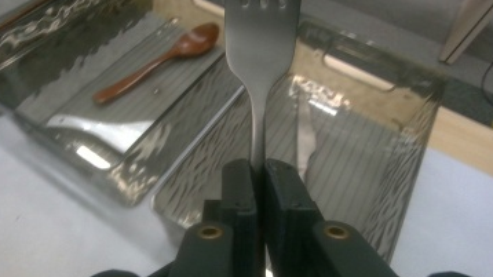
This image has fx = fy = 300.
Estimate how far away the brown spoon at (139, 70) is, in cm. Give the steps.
Actual size ~ 16.8 cm
Edges: (96, 92), (218, 31)
Apparent size = sqrt((218 - 96)**2 + (92 - 31)**2) = 136 px
Distance = focal length * actual size / apparent size = 300 * 16.8 / 136 = 37.1 cm
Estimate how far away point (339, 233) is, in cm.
7.0
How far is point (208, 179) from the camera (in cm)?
28.9
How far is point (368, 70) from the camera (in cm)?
32.7
